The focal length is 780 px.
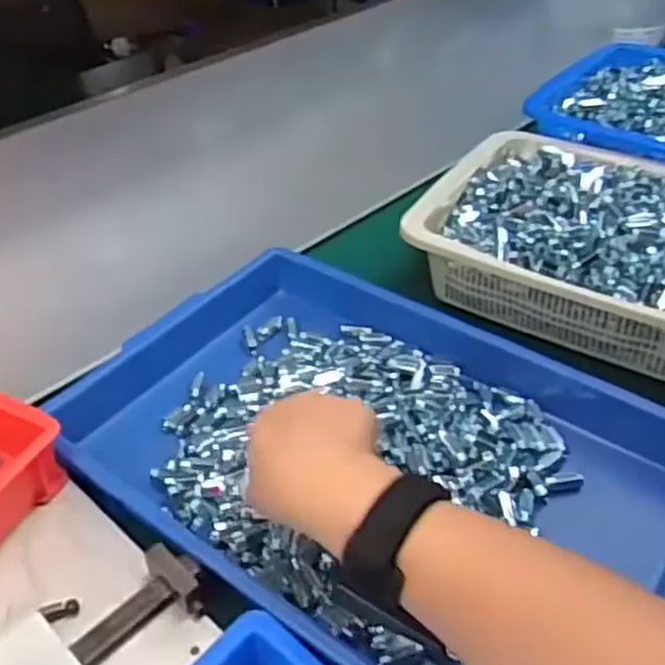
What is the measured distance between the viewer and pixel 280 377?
0.650 m

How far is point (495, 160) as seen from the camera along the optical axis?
0.789 metres

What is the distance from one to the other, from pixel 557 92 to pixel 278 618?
664 mm

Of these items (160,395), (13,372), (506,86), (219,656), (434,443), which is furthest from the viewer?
(506,86)

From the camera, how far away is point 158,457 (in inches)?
23.10

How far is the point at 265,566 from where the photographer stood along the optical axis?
20.10 inches

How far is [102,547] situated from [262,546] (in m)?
0.103

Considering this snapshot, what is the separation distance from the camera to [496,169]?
0.772 meters

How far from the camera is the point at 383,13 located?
0.728m

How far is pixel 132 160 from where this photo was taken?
2.264 feet

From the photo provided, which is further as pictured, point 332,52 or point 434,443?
point 332,52

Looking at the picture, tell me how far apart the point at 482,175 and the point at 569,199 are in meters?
0.097

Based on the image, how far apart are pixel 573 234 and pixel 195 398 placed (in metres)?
0.347

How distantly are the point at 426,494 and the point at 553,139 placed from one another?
539 mm

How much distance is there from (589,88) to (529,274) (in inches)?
14.07

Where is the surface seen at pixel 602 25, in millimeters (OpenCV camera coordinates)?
(325, -370, 936)

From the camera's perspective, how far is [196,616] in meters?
0.468

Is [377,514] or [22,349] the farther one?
[22,349]

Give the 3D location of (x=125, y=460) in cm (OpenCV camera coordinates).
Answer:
(-15.4, 9.4, 58.0)

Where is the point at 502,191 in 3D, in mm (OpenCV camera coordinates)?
(159, -134, 738)

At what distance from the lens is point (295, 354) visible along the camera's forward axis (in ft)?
2.193

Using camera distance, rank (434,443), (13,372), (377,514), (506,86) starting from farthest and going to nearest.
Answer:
(506,86), (13,372), (434,443), (377,514)

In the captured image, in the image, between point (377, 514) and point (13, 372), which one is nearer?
point (377, 514)
